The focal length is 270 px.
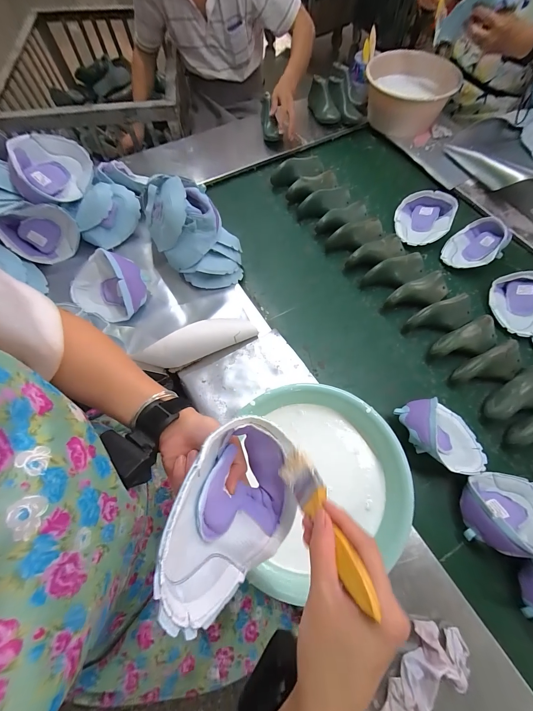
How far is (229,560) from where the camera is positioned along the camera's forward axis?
0.252 m

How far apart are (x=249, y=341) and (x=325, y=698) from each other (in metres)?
0.554

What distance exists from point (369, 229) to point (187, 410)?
73.9 centimetres

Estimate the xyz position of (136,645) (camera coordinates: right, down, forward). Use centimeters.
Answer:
(-15.3, 34.8, 31.2)

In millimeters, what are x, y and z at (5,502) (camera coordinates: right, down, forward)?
(-155, 89, 167)

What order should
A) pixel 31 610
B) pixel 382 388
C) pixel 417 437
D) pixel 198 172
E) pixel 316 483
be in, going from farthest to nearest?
1. pixel 198 172
2. pixel 382 388
3. pixel 417 437
4. pixel 316 483
5. pixel 31 610

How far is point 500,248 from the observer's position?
0.715 m

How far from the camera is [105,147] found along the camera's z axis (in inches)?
49.52

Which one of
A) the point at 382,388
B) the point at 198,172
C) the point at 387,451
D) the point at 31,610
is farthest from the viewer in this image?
the point at 198,172

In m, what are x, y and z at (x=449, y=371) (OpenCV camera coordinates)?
(0.442, 0.042, 0.633)

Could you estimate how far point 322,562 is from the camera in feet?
0.641

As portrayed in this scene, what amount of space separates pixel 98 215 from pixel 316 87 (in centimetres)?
88.0

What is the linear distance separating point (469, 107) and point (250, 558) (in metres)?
1.616

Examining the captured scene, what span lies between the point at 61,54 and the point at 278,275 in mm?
1519

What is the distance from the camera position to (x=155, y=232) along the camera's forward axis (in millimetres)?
700

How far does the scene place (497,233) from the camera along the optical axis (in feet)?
2.458

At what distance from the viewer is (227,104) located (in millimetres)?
1162

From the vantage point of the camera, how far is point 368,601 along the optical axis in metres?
0.171

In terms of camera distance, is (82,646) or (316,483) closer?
(82,646)

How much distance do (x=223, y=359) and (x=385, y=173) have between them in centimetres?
89.8

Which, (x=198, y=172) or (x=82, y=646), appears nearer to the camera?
(x=82, y=646)

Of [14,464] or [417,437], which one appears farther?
[417,437]

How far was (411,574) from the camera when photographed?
440 millimetres
